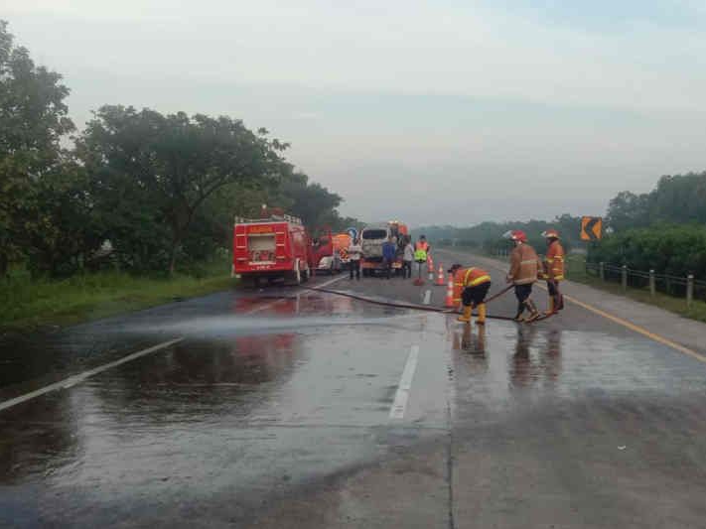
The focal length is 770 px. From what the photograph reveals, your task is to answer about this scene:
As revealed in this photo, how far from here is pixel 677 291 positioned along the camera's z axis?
2516cm

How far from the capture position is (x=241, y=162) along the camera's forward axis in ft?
115

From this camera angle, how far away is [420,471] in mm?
5478

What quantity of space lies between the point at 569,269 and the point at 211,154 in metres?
19.8

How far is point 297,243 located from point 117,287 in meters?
7.36

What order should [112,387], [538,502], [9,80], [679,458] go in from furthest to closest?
[9,80]
[112,387]
[679,458]
[538,502]

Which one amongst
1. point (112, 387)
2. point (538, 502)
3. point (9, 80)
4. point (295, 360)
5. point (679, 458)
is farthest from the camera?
point (9, 80)

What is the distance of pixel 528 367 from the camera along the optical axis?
32.7ft

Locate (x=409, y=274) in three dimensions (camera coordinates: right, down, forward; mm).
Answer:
(2636, 462, 36030)

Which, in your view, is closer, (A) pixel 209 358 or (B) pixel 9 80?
(A) pixel 209 358

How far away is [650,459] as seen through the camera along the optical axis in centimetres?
576

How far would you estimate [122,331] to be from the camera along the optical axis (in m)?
14.7

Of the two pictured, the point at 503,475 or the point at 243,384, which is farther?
the point at 243,384

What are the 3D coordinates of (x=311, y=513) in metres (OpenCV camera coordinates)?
(-0.25, 1.52, 4.71)

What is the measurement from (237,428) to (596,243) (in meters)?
32.4

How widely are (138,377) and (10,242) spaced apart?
1215cm

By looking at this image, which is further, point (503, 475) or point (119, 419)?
point (119, 419)

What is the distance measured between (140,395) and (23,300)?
1501cm

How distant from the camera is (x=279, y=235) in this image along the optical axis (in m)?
29.6

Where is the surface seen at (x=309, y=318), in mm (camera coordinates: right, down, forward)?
(-941, 1155, 16702)

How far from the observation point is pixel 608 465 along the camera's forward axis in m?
5.60

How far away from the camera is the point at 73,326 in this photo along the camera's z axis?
1613 centimetres

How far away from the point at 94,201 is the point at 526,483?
3030 cm
